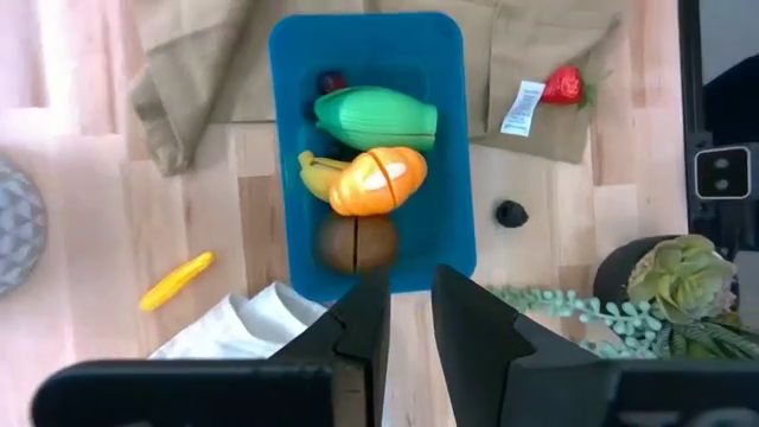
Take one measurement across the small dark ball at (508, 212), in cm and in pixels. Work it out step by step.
Real span ~ 2.4 cm
Endpoints: (500, 204), (521, 225)
Span in pixels = sqrt((521 - 500)**2 + (225 - 204)**2) = 30 px
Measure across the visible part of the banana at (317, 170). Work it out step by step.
Real span ~ 2.7 cm
Endpoints: (308, 190), (324, 158)
Span in pixels = sqrt((324 - 308)**2 + (190 - 158)**2) = 36 px
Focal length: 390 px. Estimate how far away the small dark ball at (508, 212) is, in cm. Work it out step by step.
Depth = focal length * real span / span in pixels = 390 * 2.4 / 30 = 31.2 cm
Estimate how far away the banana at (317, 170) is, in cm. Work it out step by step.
Depth = focal length * real span / span in pixels = 390 * 2.7 / 36 = 29.2 cm
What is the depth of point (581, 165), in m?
0.342
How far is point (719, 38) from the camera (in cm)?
35.3
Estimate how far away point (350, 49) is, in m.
0.275
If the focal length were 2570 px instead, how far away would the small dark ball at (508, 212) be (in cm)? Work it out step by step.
Depth = focal length * real span / span in pixels = 2570 * 2.4 / 30 = 205.6 cm
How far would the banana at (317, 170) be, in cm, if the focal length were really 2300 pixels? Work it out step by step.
Depth = focal length * real span / span in pixels = 2300 * 2.7 / 36 = 172.5 cm
